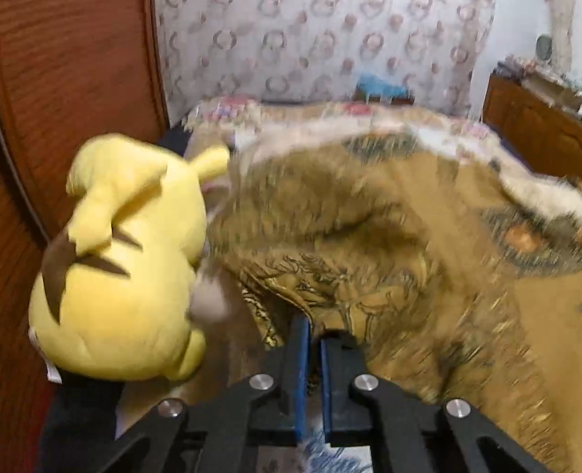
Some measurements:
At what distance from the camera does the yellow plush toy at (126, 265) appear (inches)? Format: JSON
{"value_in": 12.9}
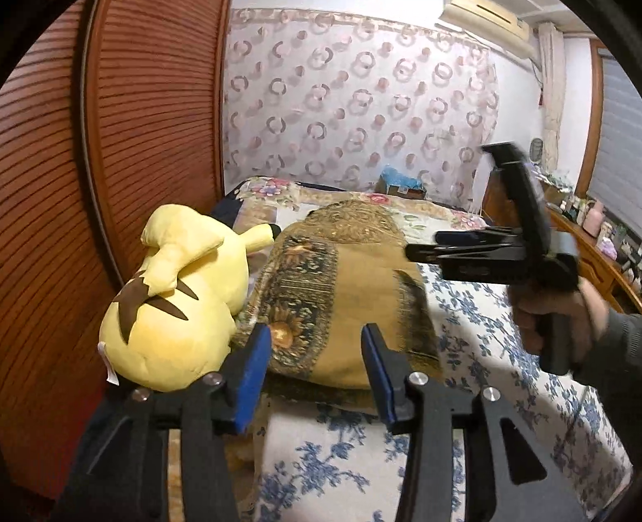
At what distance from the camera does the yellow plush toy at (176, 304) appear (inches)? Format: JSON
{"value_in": 13.3}
